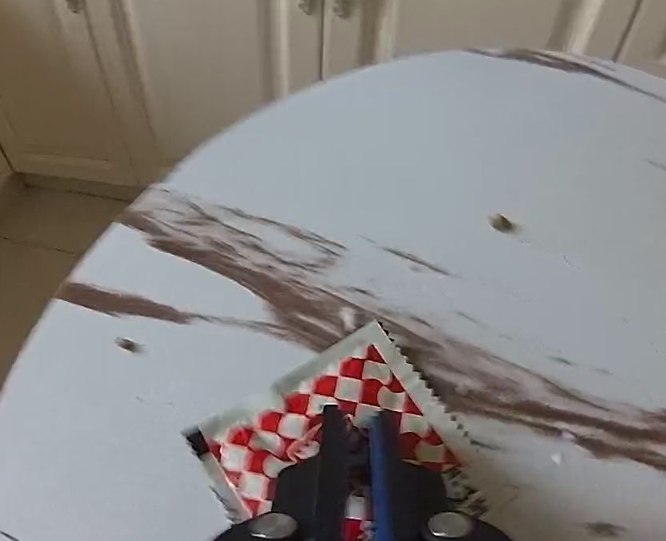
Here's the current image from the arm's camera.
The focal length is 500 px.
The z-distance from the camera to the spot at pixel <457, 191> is 7.0 inches.
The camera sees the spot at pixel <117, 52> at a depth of 29.2 inches.
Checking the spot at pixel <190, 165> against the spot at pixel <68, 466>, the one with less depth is the spot at pixel <68, 466>.
